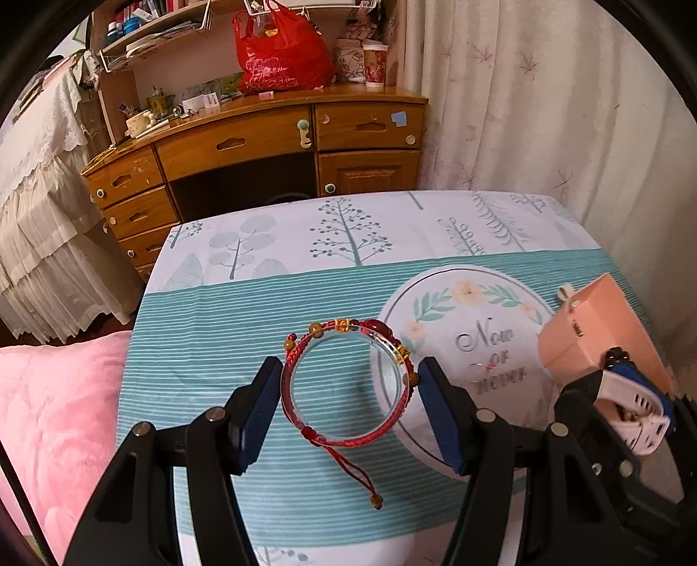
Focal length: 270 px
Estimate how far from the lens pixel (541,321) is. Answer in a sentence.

Pixel (541,321) sits about 21.3 centimeters away.

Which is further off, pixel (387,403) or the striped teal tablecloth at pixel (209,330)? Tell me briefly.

The striped teal tablecloth at pixel (209,330).

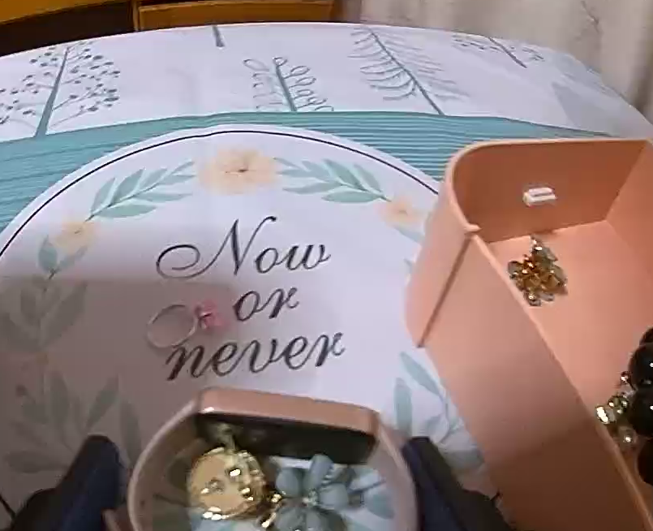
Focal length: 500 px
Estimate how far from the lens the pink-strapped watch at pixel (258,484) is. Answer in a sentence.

The pink-strapped watch at pixel (258,484) sits about 10.6 centimeters away.

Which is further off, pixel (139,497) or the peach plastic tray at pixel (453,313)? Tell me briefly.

The peach plastic tray at pixel (453,313).

